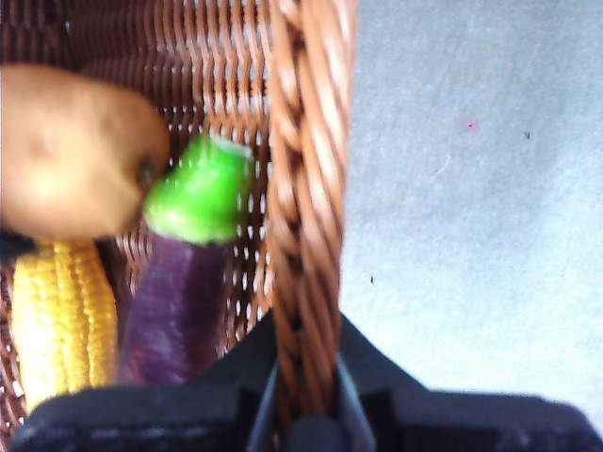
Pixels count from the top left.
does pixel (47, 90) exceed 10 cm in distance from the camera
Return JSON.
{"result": true}
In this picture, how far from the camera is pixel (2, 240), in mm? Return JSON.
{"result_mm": 178}
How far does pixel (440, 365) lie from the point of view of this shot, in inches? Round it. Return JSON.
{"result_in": 13}
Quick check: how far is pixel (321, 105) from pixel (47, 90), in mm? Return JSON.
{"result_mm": 127}
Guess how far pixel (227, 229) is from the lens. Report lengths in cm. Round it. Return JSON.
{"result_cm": 16}
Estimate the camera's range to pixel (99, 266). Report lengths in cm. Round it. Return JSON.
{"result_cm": 20}
